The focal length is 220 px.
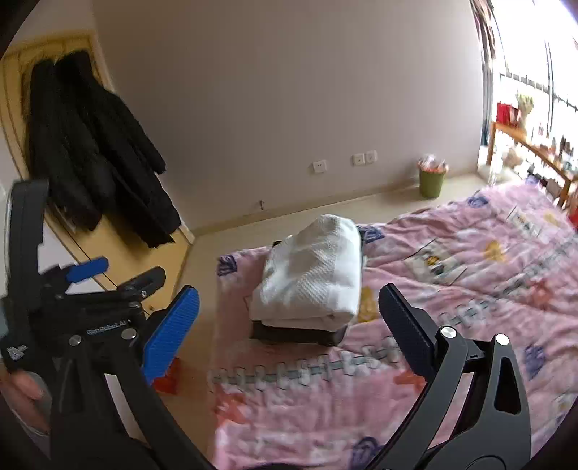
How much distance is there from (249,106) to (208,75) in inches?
14.40

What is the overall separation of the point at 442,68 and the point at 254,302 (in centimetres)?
193.3

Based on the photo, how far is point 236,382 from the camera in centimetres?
53.0

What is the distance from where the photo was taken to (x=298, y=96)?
4.221ft

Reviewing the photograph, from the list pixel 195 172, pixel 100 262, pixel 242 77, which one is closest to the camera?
pixel 100 262

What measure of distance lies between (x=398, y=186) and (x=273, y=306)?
165.9cm

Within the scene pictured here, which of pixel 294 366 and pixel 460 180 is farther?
pixel 460 180

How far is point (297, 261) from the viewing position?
25.29 inches

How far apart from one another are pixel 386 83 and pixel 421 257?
1228 mm

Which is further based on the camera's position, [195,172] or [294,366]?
[195,172]

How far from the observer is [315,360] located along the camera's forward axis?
1.781 feet

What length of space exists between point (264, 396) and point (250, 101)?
60.18 inches

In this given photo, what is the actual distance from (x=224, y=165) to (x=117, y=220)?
0.870 metres

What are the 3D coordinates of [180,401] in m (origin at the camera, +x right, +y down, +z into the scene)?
(-0.592, 0.949, 0.813)

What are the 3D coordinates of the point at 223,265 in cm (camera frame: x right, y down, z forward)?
(-28.0, 16.8, 90.0)

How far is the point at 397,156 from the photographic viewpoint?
62.45 inches

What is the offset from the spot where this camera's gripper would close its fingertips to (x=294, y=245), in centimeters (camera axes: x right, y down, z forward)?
(1.1, 2.6, 58.1)

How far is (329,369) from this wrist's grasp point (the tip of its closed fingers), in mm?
538

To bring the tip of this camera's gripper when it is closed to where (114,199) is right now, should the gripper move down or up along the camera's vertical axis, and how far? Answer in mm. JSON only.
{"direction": "up", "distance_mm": 163}

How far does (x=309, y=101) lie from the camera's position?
1309 millimetres

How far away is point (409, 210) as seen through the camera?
152.3cm

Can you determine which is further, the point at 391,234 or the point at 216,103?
the point at 216,103

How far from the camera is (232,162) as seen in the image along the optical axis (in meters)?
1.567

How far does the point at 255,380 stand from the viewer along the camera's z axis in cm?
52.8

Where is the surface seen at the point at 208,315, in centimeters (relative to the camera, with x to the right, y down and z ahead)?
(-51.7, 56.3, 126.4)

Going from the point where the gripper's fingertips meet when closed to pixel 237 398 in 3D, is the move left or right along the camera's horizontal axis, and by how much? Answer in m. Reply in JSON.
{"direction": "left", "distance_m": 0.154}

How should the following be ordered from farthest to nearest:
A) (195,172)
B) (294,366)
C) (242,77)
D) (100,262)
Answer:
(195,172) > (242,77) > (294,366) > (100,262)
